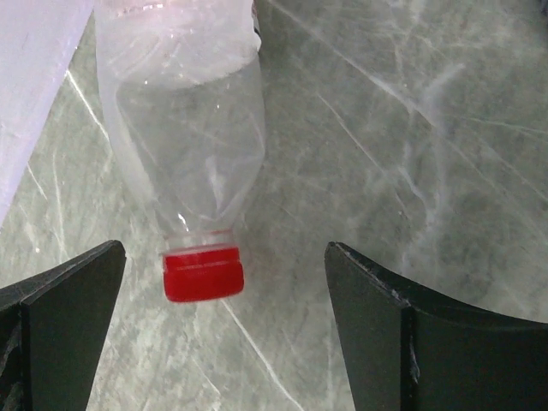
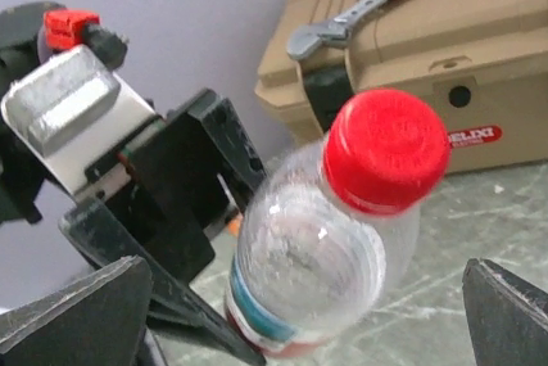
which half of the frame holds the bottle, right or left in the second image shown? Right.
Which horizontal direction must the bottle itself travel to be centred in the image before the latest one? Right.
